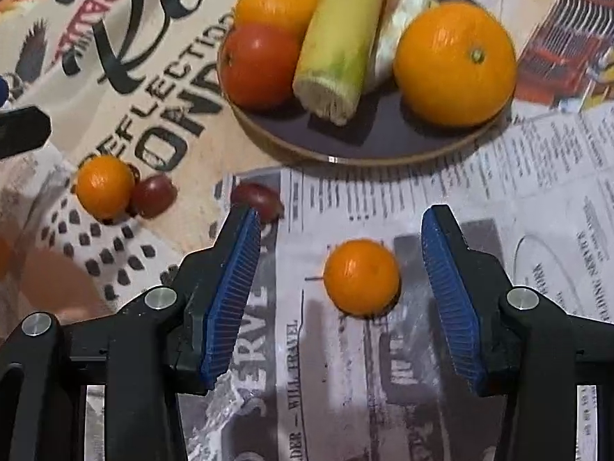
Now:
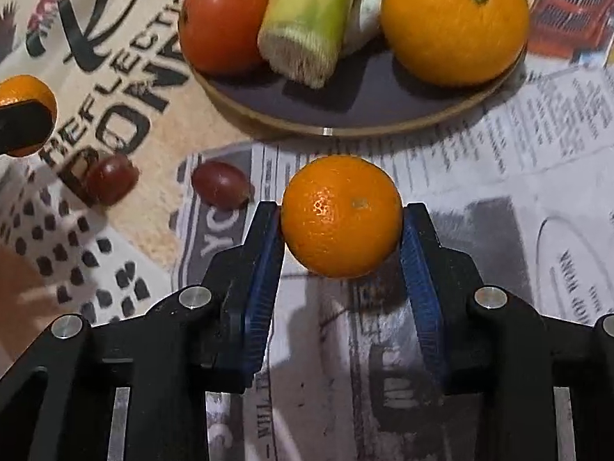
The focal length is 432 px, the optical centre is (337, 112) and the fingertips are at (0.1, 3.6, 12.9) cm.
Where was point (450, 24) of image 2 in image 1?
[451, 79]
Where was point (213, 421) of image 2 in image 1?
[249, 397]
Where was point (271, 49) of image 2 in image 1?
[304, 91]
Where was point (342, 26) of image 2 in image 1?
[363, 74]
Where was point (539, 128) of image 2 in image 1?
[520, 162]
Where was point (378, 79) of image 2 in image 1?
[388, 117]
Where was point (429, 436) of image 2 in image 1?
[427, 408]
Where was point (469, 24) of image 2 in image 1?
[467, 79]
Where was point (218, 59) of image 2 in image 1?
[255, 96]
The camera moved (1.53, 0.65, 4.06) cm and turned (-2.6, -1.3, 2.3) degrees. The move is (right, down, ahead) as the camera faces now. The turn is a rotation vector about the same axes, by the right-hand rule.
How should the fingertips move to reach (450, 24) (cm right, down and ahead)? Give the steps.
In image 1: (451, 79)
Lens distortion: small
Without the rotation = (451, 79) rotated by (2.6, 1.3, -2.3) degrees = (460, 54)
Parallax in y = 54 - 24 = 30 px
Pixels from centre = 54 - 112 = -58 px
Depth = (focal length * move down - pixels from centre * move ahead) / parallax = (432 * 0.65 - (-58) * 4.06) / 30 = (280.8 - (-235.48)) / 30 = 516.28 / 30 = 17.2 cm
Right of the camera ~ 4.7 cm
Down from the camera ~ -3.6 cm
From the fingertips = (right, down, depth) - fingertips = (4.7, -3.6, 17.2) - (0.1, 3.6, 12.9) = (4.6, -7.2, 4.3) cm
Would the fingertips close on that exact spot? no
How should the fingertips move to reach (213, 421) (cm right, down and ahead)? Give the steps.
In image 1: (249, 397)
Lens distortion: too large to triangulate
Depth by eye ~ 12.2 cm
Right of the camera ~ -4.5 cm
Down from the camera ~ 11.2 cm
From the fingertips = (right, down, depth) - fingertips = (-4.5, 11.2, 12.2) - (0.1, 3.6, 12.9) = (-4.6, 7.6, -0.7) cm
Would the fingertips close on that exact spot? no
